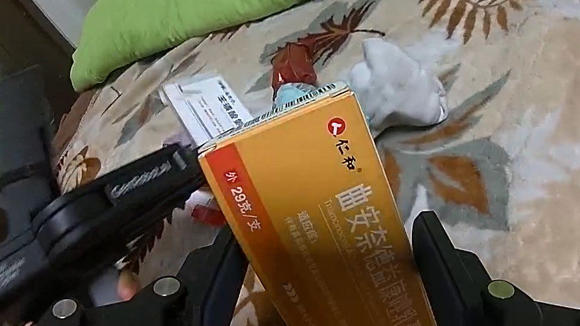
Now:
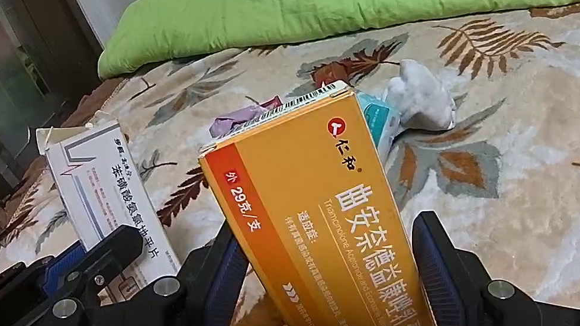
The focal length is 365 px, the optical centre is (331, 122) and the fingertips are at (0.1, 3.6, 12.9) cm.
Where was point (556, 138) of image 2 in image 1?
out of view
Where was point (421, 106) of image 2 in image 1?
[395, 102]
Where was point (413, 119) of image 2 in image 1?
[388, 119]
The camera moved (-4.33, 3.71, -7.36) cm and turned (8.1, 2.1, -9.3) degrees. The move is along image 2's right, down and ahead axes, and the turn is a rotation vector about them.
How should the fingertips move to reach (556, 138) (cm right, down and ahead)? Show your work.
Match in image 1: out of view, so can't triangulate
Depth ≈ 24.7 cm
Right of the camera ≈ 17.7 cm
Down from the camera ≈ 1.3 cm
Offset = (right, down, depth) - fingertips = (17.7, 1.3, 24.7) - (0.1, 3.6, 12.9) = (17.6, -2.3, 11.8) cm
Between the fingers? no
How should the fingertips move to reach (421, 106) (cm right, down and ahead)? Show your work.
Match in image 1: (395, 102)
Lens distortion: small
Corrected for the turn = (395, 102) rotated by (-8.1, -2.1, 9.3) degrees = (380, 163)
Parallax in y = 163 - 106 = 57 px
Pixels from centre = 163 - 122 = 41 px
Depth = (focal length · move down - pixels from centre · move ahead) / parallax = (365 · 3.71 - 41 · (-7.36)) / 57 = (1354.15 - (-301.76)) / 57 = 1655.91 / 57 = 29.1 cm
Right of the camera ≈ 7.4 cm
Down from the camera ≈ -1.4 cm
Offset = (right, down, depth) - fingertips = (7.4, -1.4, 29.1) - (0.1, 3.6, 12.9) = (7.3, -5.0, 16.2) cm
Between the fingers? no
